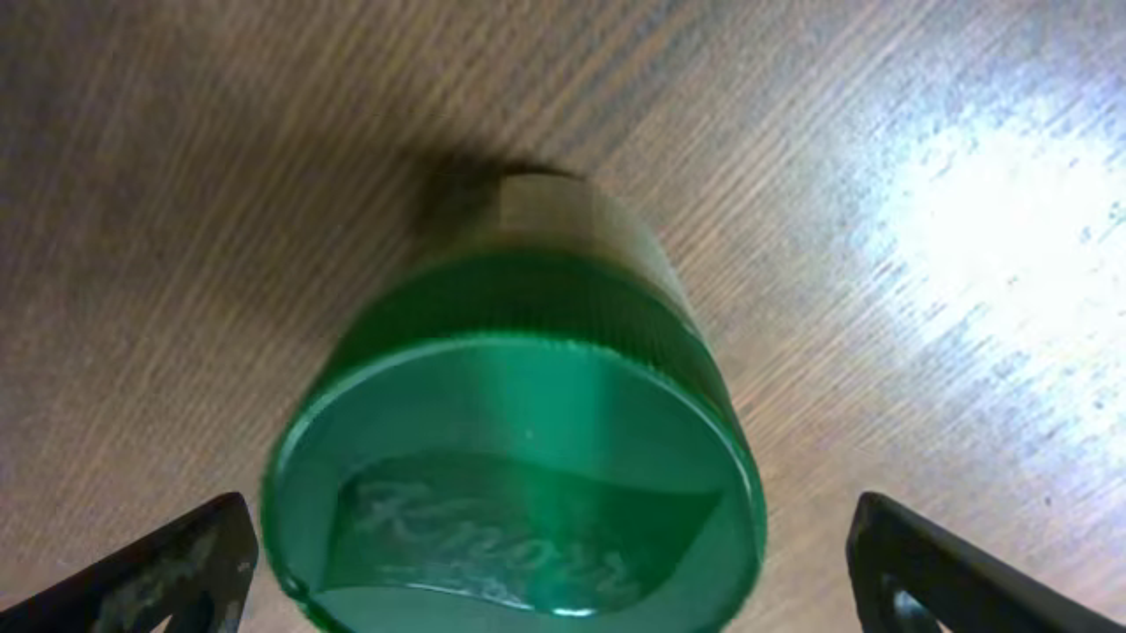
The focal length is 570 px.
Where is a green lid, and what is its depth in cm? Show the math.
Pixel: (514, 491)
Endpoints: (282, 438), (741, 438)
Size in pixels = 741 - 282 = 459 px
Physical size: about 5.5 cm
Depth = focal length * physical size / size in pixels = 570 * 5.5 / 459 = 6.8 cm
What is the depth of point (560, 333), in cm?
6.2
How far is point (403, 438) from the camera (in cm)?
6.8
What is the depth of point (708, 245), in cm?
14.3
